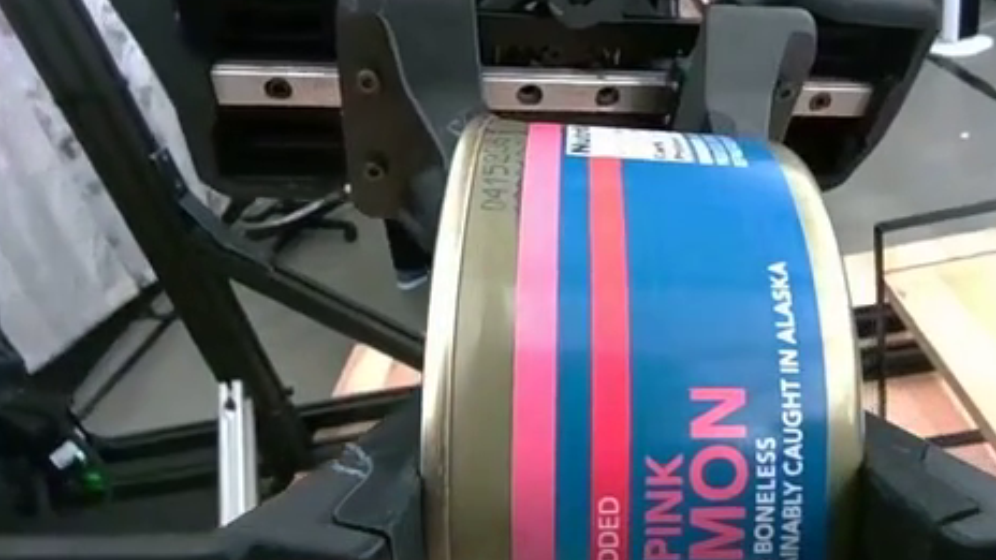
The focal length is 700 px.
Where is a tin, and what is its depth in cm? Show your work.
Position in the image: (642, 432)
Opposite edges: (423, 391), (859, 391)
Apparent span = 859 - 423 = 436 px
True span ≈ 4.6 cm
Depth = focal length * true span / apparent span = 700 * 4.6 / 436 = 7.4 cm
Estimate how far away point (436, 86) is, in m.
0.142
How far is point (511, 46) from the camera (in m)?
0.172
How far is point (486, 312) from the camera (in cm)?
7.3
